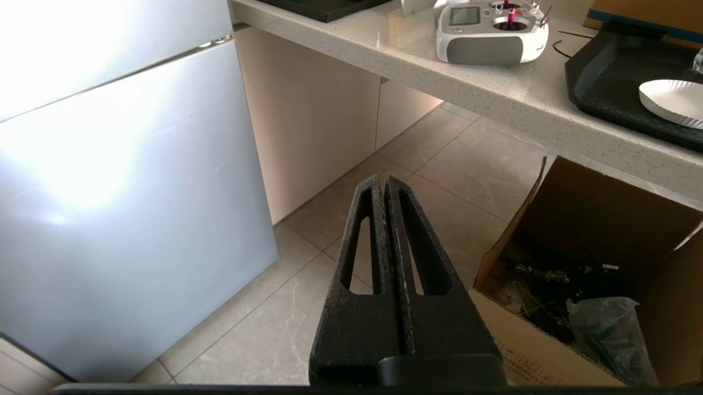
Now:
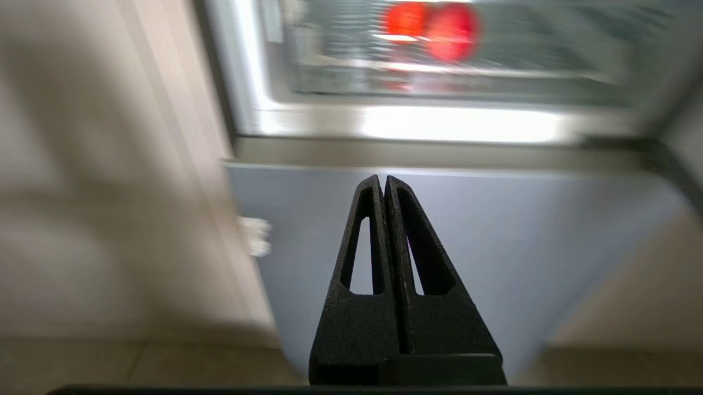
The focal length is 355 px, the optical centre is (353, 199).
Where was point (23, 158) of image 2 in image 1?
out of view
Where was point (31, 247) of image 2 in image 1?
out of view
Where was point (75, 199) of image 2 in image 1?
out of view
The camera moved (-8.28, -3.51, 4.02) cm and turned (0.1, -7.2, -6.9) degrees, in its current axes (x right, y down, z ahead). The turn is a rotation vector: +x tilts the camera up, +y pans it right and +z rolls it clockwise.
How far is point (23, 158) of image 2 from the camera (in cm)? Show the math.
Same point in image 1: out of view, so can't triangulate
Depth ≈ 54.4 cm
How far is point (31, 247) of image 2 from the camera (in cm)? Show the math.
Same point in image 1: out of view, so can't triangulate
Depth ≈ 71.4 cm
